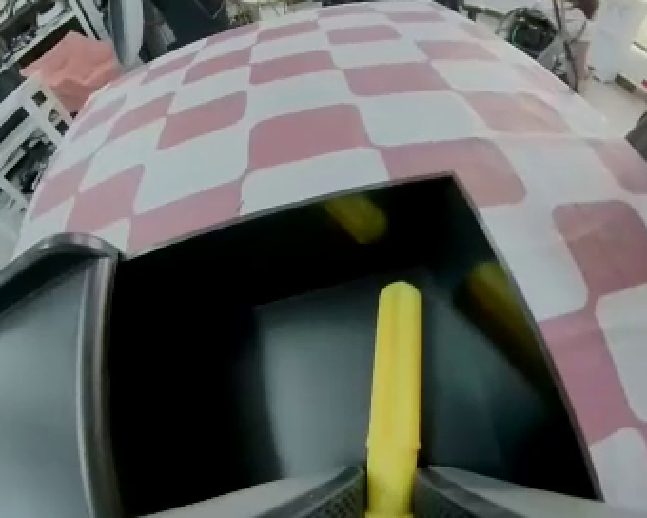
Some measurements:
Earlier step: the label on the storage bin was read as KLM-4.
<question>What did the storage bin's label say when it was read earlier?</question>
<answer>It said KLM-4.</answer>
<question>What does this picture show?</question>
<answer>It shows a gripper holding a yellow, rod-like object over a black container on a checkered tablecloth.</answer>
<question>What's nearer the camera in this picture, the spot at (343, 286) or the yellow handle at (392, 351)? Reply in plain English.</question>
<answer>The yellow handle at (392, 351) is nearer the lens.</answer>
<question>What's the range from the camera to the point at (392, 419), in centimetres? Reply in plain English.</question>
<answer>The camera is 9.0 cm from the point at (392, 419).</answer>
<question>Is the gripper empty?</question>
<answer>No, it is holding a yellow object.</answer>
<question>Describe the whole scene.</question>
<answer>A gripper holds a long yellow object over a dark, shiny box-like container on a table. The table is covered with a red and white checkered cloth. A cluttered room with shelves and equipment is visible in the background.</answer>
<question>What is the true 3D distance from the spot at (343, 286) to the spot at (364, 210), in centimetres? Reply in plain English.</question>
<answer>That's roughly 4.5 cm.</answer>
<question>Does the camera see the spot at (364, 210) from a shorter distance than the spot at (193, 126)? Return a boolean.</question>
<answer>true</answer>
